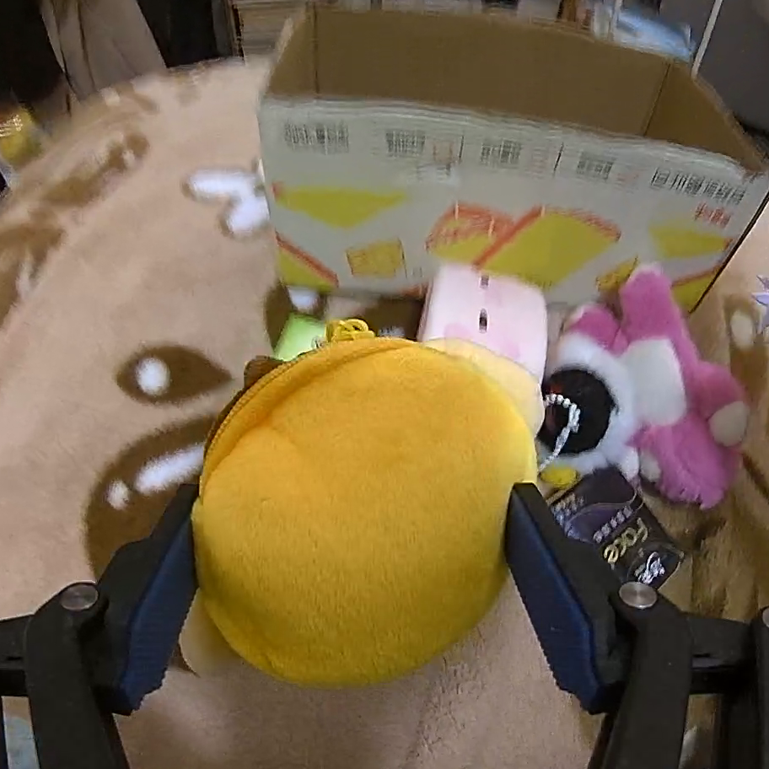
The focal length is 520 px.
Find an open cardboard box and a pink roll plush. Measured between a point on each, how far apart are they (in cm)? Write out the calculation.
Open cardboard box: pixel (500, 186), depth ≈ 20.6 cm
Pink roll plush: pixel (482, 313), depth ≈ 20.9 cm
Gap in the image plane ≈ 5.5 cm
Depth gap = 20.9 - 20.6 = 0.3 cm
Straight-line distance = √(gap in the image plane² + depth gap²) = √(5.5² + 0.3²) = 5.5 cm
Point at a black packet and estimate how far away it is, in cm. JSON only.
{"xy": [615, 534], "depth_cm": 19.7}
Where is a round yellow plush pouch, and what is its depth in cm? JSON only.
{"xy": [365, 500], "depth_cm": 10.1}
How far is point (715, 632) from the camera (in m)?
0.06
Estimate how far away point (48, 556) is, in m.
0.20
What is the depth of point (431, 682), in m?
0.18
